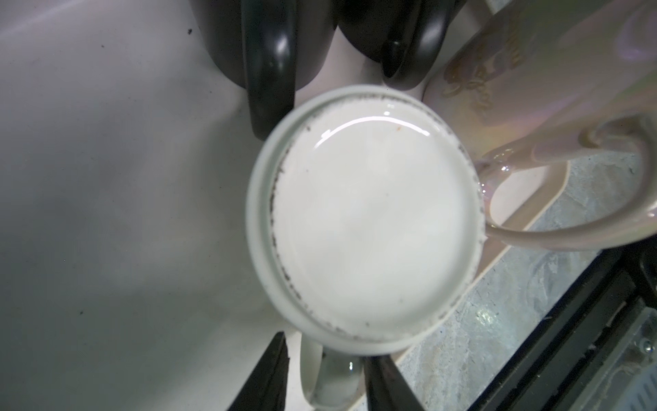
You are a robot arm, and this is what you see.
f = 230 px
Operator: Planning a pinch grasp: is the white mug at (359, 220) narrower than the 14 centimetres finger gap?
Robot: Yes
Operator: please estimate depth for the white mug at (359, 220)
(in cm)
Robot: About 7.0 centimetres
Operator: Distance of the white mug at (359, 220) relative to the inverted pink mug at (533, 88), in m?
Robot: About 0.104 metres
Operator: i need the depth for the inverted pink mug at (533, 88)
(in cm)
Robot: About 10.2 centimetres
